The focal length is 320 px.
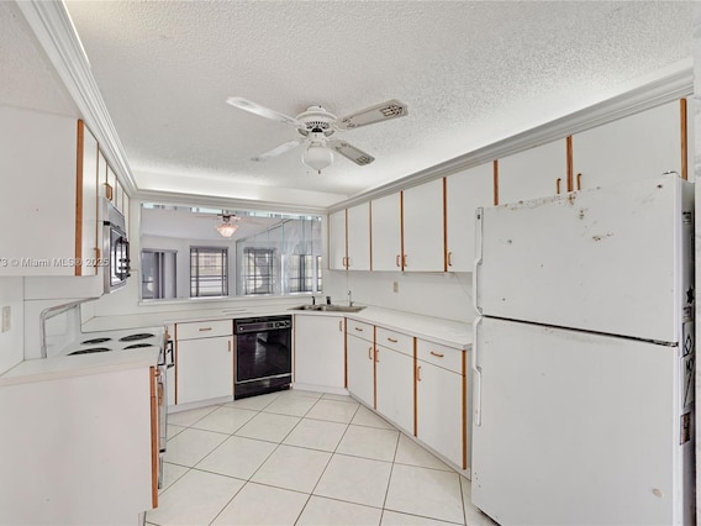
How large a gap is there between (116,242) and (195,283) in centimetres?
209

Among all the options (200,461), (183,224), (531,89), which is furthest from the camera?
(183,224)

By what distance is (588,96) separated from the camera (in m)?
1.96

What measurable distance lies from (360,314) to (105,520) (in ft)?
7.89

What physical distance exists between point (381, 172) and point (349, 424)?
2.54 meters

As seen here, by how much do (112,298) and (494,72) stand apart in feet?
12.2

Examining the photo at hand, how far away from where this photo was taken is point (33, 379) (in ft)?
4.90

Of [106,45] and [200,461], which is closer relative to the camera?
[106,45]

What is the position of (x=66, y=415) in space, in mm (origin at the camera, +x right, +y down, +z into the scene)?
(-1375, 737, 1545)

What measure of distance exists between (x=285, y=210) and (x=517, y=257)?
3.12 metres

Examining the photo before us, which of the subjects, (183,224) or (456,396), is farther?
(183,224)

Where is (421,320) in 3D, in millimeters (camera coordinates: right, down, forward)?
(654, 532, 3013)

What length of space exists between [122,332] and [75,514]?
1.30 meters

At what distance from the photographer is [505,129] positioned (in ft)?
7.94

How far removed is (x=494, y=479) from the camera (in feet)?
5.56

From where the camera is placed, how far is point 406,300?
11.5 ft

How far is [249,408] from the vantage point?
319 cm

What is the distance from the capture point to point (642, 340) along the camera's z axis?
3.87 ft

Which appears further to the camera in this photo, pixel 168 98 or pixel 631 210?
pixel 168 98

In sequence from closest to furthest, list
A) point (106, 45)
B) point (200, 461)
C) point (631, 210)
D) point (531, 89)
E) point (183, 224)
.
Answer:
point (631, 210) → point (106, 45) → point (531, 89) → point (200, 461) → point (183, 224)

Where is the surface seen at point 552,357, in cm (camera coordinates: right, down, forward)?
(88, 41, 143)

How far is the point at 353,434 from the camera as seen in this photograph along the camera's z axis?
2.70 m

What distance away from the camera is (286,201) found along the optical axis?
13.7 feet
